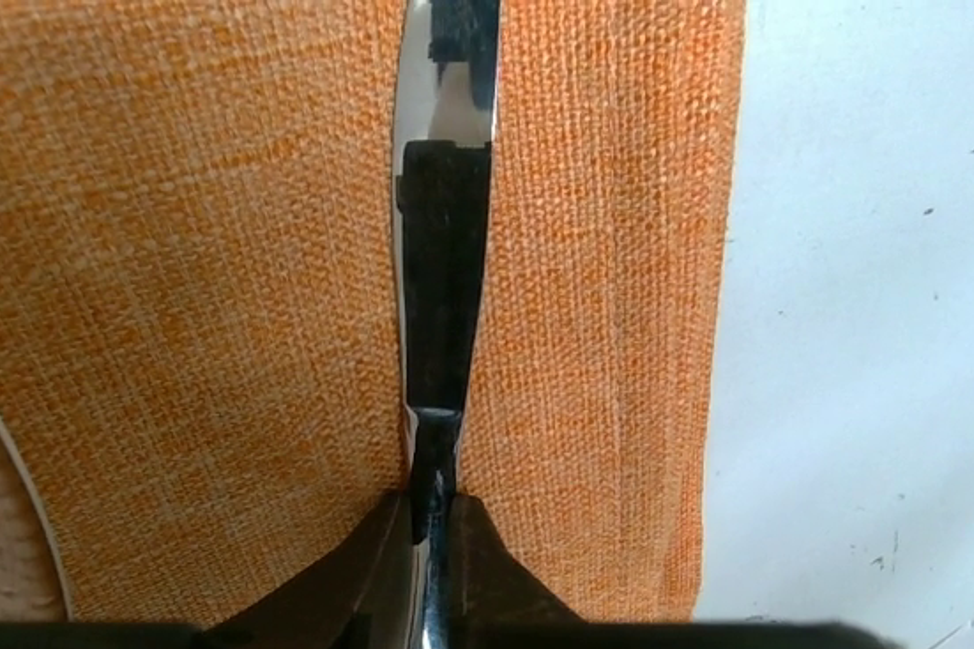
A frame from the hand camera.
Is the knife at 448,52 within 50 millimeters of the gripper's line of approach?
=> Nope.
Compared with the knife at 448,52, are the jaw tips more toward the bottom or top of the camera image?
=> Bottom.
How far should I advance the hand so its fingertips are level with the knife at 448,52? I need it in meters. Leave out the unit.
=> 0.030
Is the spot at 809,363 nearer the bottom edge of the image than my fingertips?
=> Nope.
